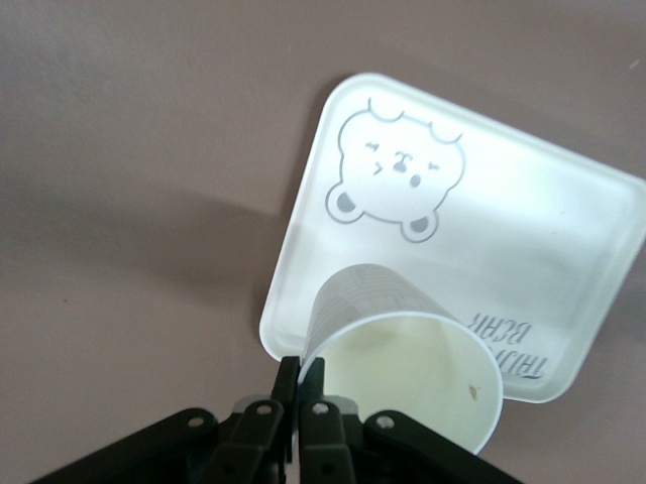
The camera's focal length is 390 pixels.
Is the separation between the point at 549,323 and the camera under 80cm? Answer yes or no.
yes
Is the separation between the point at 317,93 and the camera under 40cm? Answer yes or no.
yes
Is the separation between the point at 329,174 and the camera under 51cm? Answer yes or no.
yes
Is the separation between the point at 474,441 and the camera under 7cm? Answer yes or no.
no
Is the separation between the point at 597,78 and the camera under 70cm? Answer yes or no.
yes
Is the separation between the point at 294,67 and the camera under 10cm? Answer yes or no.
no
